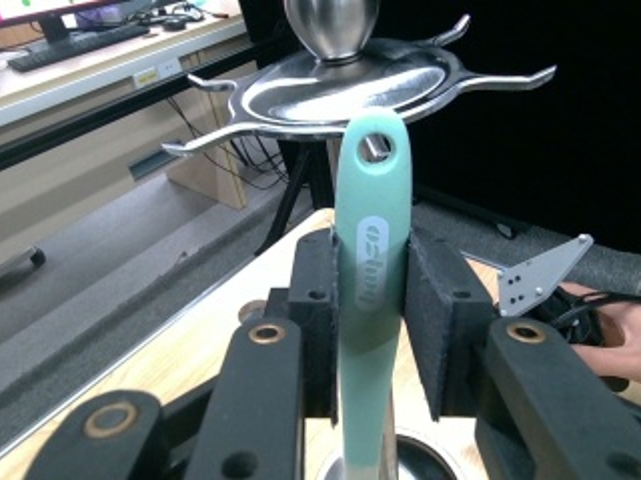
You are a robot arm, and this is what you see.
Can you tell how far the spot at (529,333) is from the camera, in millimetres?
Close to 71mm.
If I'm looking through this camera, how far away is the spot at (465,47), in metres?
That's 1.328m.
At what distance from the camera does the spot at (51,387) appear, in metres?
Maybe 1.340m.
